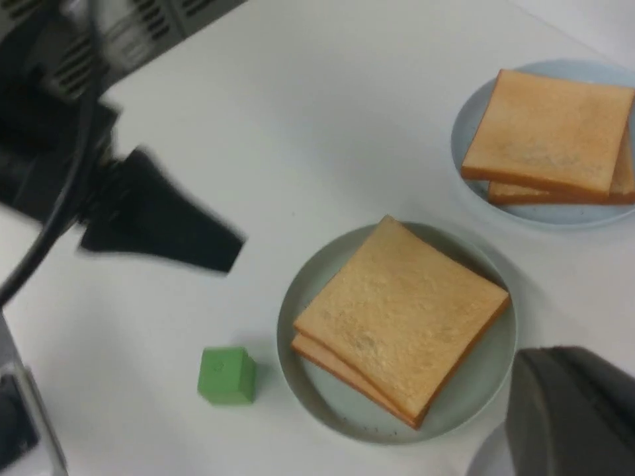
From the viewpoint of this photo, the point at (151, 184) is 30.3 cm away.
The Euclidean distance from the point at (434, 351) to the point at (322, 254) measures 13.8 cm.
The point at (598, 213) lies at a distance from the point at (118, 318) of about 42.7 cm.
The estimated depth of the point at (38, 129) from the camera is 28.6 cm.
